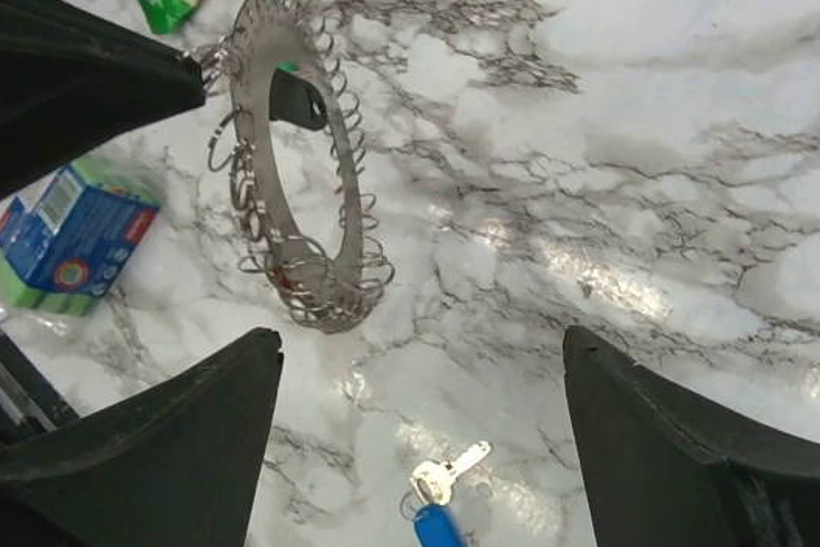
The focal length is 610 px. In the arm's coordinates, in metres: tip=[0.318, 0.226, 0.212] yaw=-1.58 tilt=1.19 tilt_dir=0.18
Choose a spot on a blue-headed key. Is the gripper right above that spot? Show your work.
Blue-headed key: pixel (442, 544)
Going straight down, the gripper lands at: (585, 388)
Error right in the image ≈ -0.083 m
Error up in the image ≈ -0.082 m
Image right, in the arm's axes = (cos(yaw), sin(yaw)) = (cos(-1.58), sin(-1.58)) = (-0.009, -1.000)
Image up, in the arm's axes = (-sin(yaw), cos(yaw)) = (1.000, -0.009)
Move = error right × image right + error up × image up = -0.083 × (-0.009, -1.000) + (-0.082) × (1.000, -0.009) = (-0.081, 0.084) m
Goal = tip + move = (0.318, 0.226) + (-0.081, 0.084) = (0.237, 0.310) m
Distance to move = √((-0.081)² + 0.084²) = 0.117 m
Lined up (within 0.02 m)? 0.117 ≥ 0.02, so no
